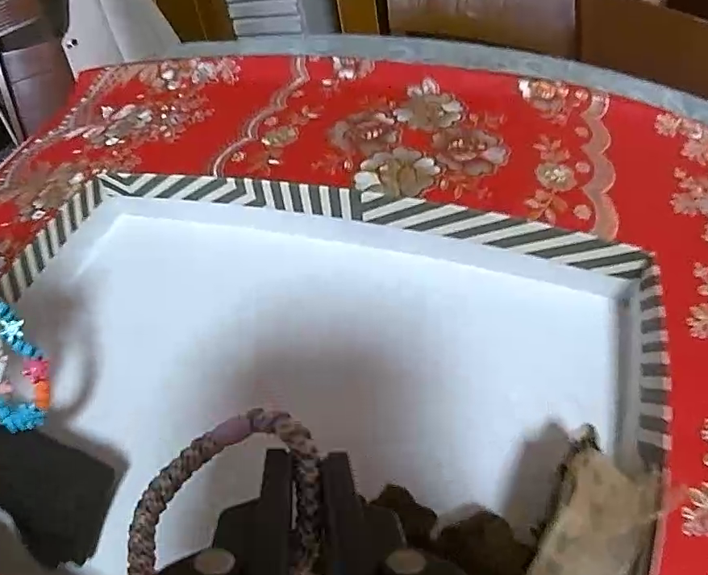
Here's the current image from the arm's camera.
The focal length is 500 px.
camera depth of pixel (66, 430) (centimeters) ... 20.8
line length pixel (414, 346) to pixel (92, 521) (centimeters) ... 16.1
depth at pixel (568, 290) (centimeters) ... 23.5
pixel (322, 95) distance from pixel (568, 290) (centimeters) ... 27.3
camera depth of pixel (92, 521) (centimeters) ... 16.4
